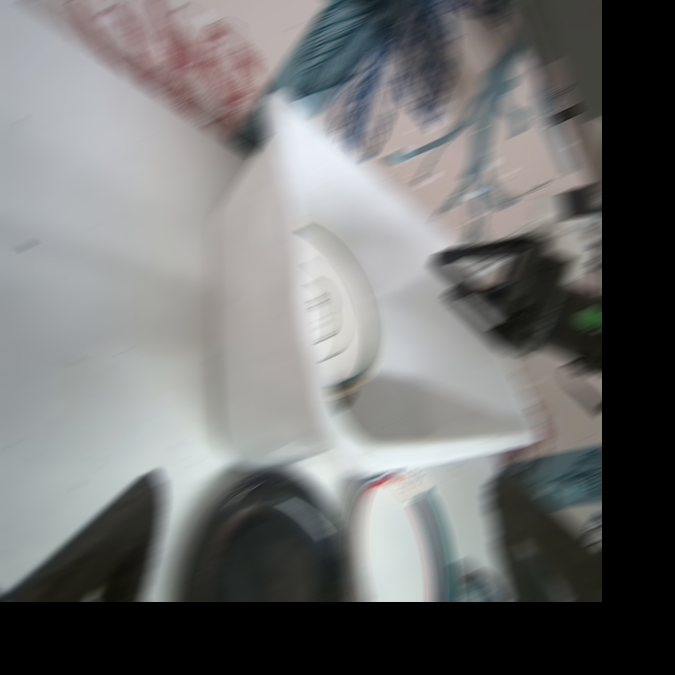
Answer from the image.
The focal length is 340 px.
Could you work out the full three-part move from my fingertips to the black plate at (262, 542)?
1.9 inches to the left, 7.7 inches down, 3.7 inches forward
